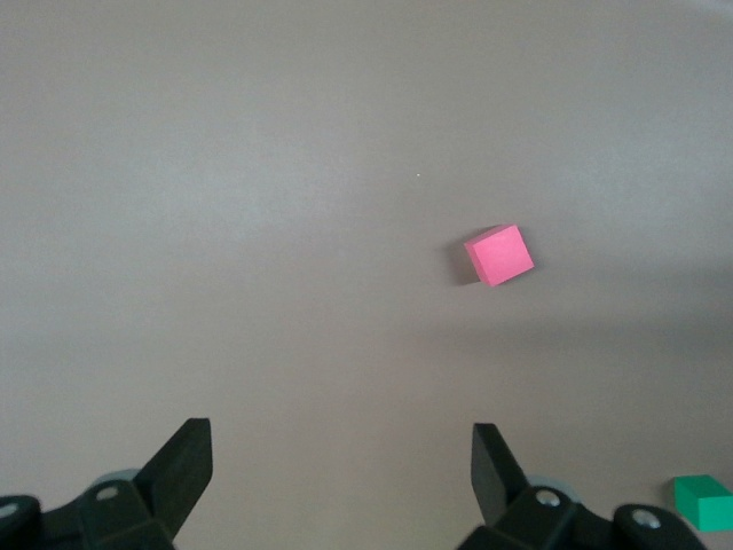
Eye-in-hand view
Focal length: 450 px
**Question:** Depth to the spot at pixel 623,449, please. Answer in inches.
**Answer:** Roughly 25.2 inches.

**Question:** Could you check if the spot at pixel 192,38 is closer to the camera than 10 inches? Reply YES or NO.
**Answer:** NO.

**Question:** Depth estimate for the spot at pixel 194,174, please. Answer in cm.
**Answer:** Roughly 61.4 centimeters.

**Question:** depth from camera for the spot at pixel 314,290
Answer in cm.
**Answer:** Roughly 62.8 centimeters.

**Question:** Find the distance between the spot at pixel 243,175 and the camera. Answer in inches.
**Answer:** Roughly 24.1 inches.

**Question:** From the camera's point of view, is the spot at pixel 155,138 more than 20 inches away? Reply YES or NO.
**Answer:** YES.

